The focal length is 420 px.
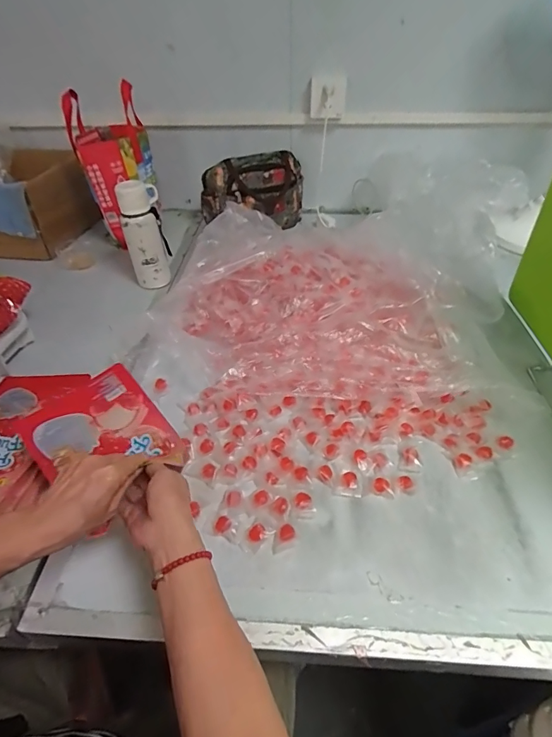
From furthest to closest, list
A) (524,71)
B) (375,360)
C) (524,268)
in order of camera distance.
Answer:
(524,71) → (524,268) → (375,360)

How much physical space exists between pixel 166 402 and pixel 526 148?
3.628 feet

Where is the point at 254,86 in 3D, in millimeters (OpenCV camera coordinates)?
(-60, -780, 1165)

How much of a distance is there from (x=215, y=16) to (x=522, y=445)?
3.153ft

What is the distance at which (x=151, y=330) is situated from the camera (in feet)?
2.578

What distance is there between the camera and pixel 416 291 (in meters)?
0.748

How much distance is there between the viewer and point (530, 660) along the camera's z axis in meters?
0.433

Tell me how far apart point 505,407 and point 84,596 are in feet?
2.104

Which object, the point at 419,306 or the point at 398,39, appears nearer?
the point at 419,306

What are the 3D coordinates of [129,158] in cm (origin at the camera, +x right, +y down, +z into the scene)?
(-34.4, -49.1, 98.5)

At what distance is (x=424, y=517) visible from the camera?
55.2 cm

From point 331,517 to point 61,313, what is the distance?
2.534 ft

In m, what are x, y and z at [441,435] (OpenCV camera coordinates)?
(0.254, 0.102, 0.644)

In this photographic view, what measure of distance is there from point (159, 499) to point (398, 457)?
35.2 cm

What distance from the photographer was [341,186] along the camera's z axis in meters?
1.212

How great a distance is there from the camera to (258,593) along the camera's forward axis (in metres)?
0.485

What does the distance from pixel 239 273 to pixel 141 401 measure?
1.231 feet

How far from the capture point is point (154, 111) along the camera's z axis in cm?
108.7

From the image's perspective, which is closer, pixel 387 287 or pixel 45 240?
pixel 387 287

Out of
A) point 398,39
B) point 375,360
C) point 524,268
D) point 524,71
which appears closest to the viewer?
point 375,360

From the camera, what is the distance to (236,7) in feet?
2.792

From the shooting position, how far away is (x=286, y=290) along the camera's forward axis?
797 mm
